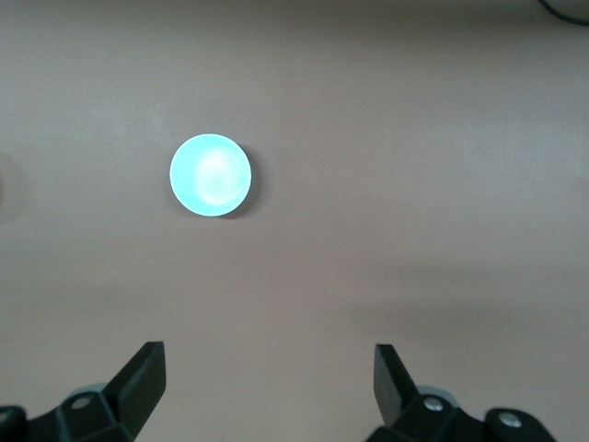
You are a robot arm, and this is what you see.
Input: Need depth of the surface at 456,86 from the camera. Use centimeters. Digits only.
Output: 54.5
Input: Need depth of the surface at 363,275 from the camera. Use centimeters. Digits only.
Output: 57.7
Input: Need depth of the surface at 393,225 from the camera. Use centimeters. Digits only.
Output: 56.8
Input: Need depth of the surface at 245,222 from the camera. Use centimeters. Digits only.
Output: 57.1
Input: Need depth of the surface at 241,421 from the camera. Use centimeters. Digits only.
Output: 60.6
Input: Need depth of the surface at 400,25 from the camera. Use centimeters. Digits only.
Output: 53.7
